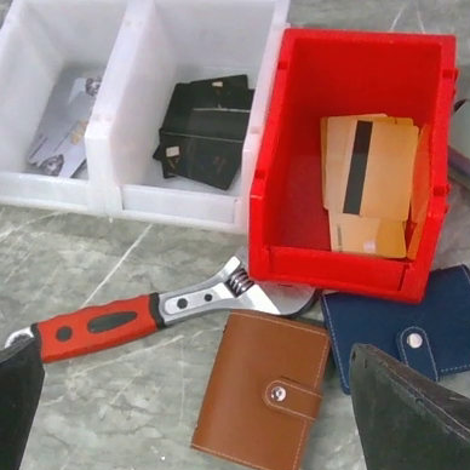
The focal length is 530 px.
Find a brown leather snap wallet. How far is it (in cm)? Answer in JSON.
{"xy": [262, 394], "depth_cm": 35.8}
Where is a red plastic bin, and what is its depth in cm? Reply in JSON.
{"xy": [344, 269], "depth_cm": 35.9}
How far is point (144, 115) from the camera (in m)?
0.432
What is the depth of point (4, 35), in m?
0.442
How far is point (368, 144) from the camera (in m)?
0.421
